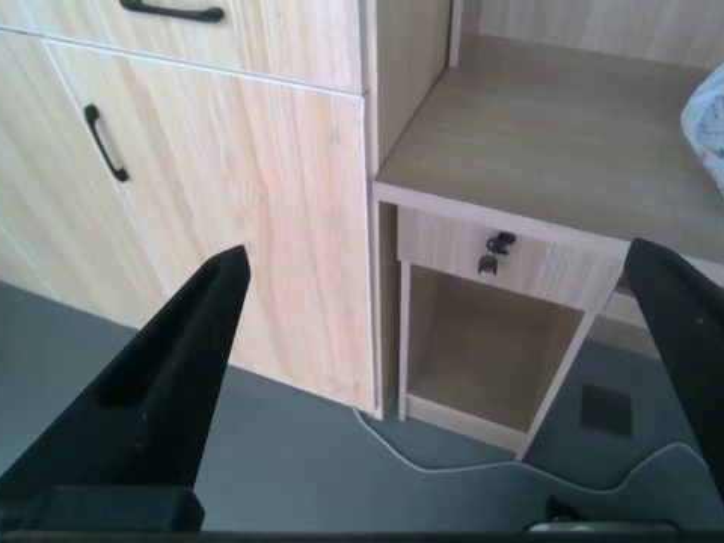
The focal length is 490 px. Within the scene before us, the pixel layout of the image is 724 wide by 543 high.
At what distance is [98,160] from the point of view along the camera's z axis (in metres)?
0.774

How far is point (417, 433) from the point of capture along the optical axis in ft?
3.502

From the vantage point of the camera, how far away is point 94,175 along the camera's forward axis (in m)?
0.807

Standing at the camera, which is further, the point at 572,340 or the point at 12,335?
the point at 12,335

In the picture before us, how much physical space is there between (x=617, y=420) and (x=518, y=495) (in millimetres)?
288

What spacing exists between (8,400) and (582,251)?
1216 millimetres

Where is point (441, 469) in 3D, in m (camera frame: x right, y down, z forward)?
(0.168, 0.419, 1.017)

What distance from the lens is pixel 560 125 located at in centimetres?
67.5

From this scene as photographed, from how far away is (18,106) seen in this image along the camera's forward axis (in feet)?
2.477

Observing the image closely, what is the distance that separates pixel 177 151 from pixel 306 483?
69.2 cm

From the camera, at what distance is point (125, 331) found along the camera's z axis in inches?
48.08

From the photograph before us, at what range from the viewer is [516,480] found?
0.996 metres

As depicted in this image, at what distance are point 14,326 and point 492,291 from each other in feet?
3.827

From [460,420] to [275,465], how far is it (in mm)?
399

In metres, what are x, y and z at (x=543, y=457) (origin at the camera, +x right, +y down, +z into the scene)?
(0.388, 0.398, 1.018)

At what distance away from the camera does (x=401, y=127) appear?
2.169ft

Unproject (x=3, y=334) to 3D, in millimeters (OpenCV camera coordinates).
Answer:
(-864, 153, 1231)

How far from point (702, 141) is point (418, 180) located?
34.4 cm

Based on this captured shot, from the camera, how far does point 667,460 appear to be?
0.994 m

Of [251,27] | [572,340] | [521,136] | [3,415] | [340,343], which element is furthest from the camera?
[3,415]

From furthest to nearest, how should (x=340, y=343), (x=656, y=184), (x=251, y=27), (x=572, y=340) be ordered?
(x=340, y=343)
(x=572, y=340)
(x=656, y=184)
(x=251, y=27)

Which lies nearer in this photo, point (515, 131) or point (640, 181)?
point (640, 181)
